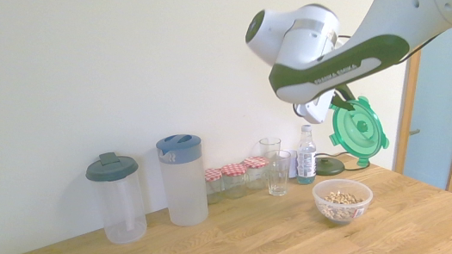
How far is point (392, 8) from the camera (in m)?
0.43
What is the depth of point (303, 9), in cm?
61.4
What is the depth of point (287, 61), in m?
0.60
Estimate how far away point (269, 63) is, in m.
0.70
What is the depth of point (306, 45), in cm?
59.1
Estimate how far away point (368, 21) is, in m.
0.46
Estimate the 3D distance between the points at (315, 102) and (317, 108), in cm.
1.4
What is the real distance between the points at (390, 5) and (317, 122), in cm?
36.2
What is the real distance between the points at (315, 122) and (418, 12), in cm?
37.6
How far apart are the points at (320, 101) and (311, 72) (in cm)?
23.6
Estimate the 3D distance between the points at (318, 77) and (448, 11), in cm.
19.4
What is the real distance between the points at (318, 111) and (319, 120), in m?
0.02
